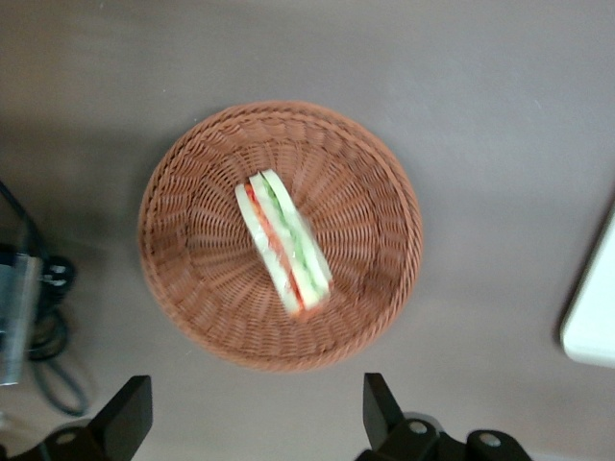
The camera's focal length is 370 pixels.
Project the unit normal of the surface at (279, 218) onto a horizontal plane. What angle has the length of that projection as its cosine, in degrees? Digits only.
49
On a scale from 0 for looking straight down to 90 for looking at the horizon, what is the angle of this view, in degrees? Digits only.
15
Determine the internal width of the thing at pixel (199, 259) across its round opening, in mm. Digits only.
273
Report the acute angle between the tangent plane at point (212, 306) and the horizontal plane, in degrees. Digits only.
51
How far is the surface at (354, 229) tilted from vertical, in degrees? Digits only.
87
